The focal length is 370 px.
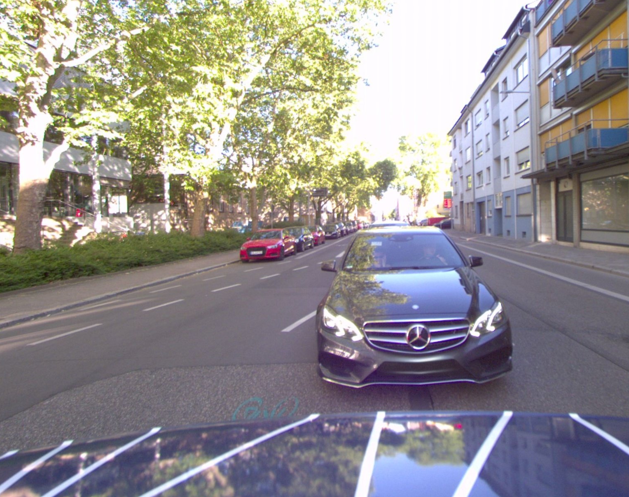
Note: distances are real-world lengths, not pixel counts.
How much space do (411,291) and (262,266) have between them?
41.8ft

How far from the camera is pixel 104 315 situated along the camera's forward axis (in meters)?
8.70

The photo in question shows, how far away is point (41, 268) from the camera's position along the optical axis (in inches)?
438

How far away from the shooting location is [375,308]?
3411mm

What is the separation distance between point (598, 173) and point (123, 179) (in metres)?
33.9

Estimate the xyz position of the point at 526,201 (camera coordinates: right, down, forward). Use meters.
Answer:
(13.27, -2.89, 21.12)

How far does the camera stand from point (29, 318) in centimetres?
857

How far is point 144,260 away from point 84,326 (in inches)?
301

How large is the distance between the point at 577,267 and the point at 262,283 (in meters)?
10.1

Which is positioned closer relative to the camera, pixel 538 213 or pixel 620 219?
pixel 620 219

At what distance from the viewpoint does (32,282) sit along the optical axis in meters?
10.7

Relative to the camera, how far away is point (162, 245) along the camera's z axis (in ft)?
55.5

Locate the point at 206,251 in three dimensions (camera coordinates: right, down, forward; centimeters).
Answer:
(-488, 7, 1948)

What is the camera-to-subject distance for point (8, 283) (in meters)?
10.3

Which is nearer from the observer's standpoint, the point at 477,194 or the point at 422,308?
the point at 422,308

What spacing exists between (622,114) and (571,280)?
24.5ft

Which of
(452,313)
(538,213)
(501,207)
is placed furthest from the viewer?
(501,207)

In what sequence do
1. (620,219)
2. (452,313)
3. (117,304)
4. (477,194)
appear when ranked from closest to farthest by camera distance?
(452,313), (117,304), (620,219), (477,194)

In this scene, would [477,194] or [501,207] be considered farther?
[477,194]

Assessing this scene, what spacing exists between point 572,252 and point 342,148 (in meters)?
24.3

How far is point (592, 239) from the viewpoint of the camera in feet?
45.8

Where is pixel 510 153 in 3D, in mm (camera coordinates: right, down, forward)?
(13485, -6452, 23111)

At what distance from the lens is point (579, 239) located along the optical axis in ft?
48.8
